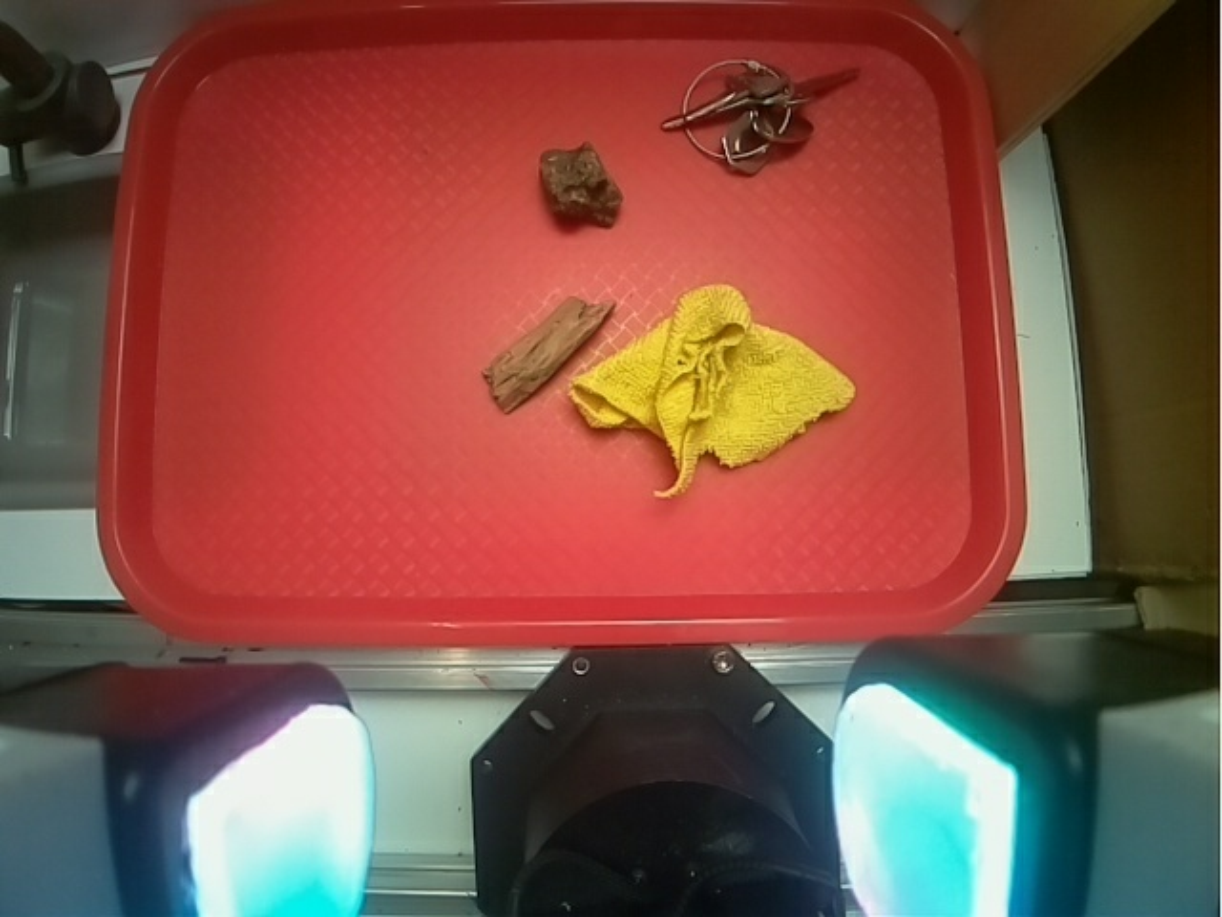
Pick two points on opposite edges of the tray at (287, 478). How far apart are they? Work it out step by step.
True span ≈ 40.6 cm
Edge pixels: (109, 323), (1012, 323)
Span in pixels = 1012 − 109 = 903 px
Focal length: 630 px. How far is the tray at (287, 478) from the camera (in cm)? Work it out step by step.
Distance = focal length × true span / span in pixels = 630 × 40.6 / 903 = 28.3 cm
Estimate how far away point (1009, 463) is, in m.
0.266
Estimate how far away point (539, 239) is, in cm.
28.9
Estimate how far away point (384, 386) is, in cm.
28.4
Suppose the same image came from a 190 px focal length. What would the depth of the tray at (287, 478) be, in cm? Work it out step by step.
Distance = focal length × true span / span in pixels = 190 × 40.6 / 903 = 8.5 cm
